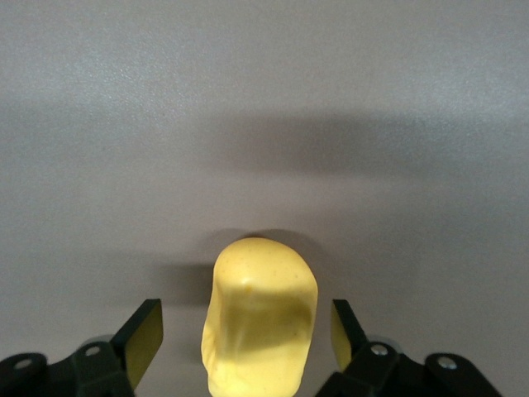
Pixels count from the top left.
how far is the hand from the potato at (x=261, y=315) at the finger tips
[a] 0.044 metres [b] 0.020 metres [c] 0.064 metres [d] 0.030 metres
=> d
